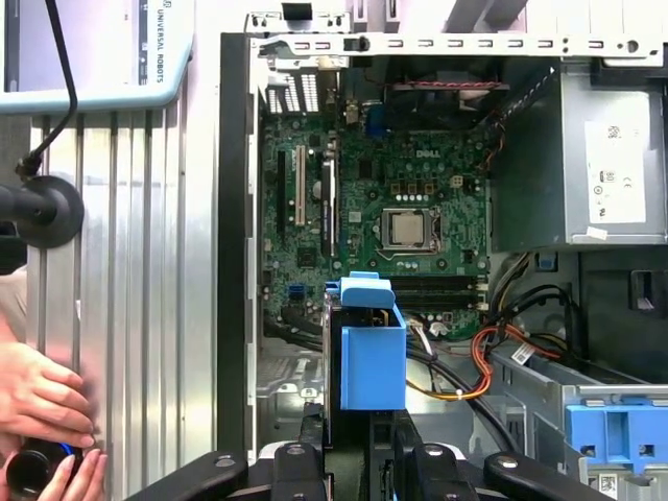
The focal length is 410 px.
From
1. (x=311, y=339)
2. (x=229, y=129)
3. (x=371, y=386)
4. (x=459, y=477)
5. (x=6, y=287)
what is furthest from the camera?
(x=6, y=287)

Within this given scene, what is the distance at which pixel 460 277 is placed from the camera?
1.451 ft

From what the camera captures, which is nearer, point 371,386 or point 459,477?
point 459,477

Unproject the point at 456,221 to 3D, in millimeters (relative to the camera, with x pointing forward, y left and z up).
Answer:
(450, -133, 37)

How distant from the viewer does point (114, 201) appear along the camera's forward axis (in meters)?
0.47

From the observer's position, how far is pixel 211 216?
46.9cm

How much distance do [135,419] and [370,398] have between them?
43.2 cm

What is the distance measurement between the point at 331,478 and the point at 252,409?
17.5 centimetres

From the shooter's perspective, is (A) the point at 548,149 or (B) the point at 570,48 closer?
(B) the point at 570,48

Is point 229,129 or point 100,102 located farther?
point 100,102

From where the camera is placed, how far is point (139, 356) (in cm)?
46.1

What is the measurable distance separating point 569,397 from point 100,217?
0.49 m

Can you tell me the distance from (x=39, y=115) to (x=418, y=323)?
1.600 ft

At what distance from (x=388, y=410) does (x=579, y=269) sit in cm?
41.6

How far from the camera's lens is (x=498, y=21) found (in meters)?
0.47

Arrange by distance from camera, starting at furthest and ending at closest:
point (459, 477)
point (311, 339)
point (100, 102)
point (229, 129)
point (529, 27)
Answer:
point (529, 27) > point (100, 102) > point (311, 339) > point (229, 129) > point (459, 477)

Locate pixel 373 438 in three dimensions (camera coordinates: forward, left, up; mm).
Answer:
(129, -12, -57)

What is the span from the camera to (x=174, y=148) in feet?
1.55

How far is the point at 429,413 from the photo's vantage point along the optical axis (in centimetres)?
45.7

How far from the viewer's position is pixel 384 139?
1.485ft

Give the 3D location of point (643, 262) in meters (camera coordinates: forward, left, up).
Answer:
(0.356, -0.270, -0.006)

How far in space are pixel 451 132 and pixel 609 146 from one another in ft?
0.56

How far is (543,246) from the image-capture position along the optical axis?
0.34 meters
